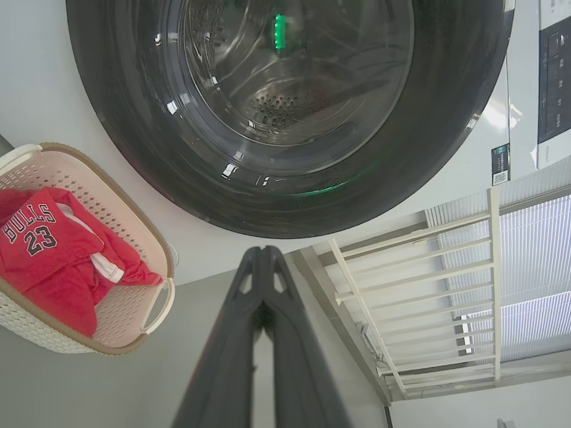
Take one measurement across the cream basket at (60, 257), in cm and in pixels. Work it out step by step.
True size ≈ 26.2 cm
Edge pixels: (1, 324), (121, 190)
Size in pixels = √((121 - 1)² + (324 - 190)²) = 180 px
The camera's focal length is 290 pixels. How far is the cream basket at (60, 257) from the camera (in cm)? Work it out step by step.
Distance from the camera = focal length · true size / size in pixels = 290 · 26.2 / 180 = 42.2 cm
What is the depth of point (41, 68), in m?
0.395
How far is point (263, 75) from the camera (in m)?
0.435
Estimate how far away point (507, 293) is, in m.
2.082
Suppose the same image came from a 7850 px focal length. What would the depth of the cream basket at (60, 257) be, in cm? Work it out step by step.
Distance from the camera = focal length · true size / size in pixels = 7850 · 26.2 / 180 = 1142.6 cm
